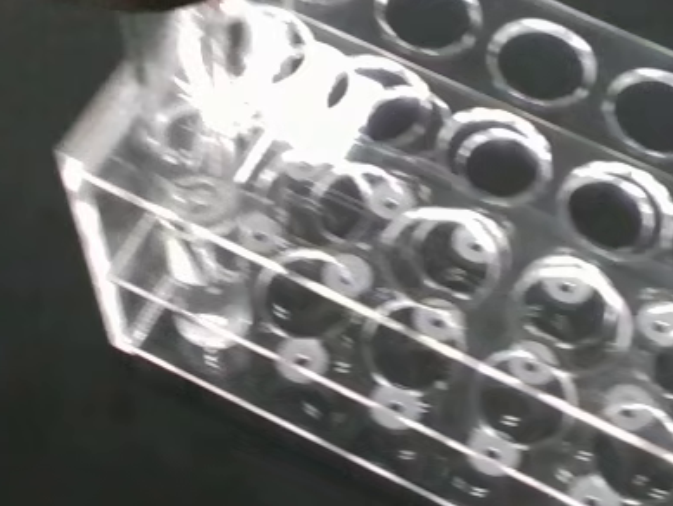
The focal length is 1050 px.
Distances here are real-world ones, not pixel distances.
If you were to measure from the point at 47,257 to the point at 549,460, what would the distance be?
0.13 meters

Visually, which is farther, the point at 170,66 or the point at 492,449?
the point at 492,449

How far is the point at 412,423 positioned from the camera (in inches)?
9.33

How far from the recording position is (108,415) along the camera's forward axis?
23.6 cm

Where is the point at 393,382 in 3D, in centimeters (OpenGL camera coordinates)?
(1.3, -3.0, -24.1)

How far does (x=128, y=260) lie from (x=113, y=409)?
39 millimetres

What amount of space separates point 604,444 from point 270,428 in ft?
0.24

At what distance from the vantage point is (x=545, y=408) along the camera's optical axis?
0.784 ft

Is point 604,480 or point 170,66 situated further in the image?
point 604,480

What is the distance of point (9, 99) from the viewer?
275mm

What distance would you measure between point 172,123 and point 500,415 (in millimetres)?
100

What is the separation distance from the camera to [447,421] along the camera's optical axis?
9.33 inches

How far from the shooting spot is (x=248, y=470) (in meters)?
0.23

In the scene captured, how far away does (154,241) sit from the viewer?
0.22 m

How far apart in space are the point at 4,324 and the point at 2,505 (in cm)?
4.3

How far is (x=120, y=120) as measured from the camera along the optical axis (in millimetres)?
191

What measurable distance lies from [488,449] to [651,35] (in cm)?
13.8

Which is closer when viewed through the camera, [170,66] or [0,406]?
[170,66]

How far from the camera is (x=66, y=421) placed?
234mm

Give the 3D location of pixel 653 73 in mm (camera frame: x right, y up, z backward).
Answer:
(63, 36, -213)

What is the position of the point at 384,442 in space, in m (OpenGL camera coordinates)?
(0.011, -0.043, -0.236)
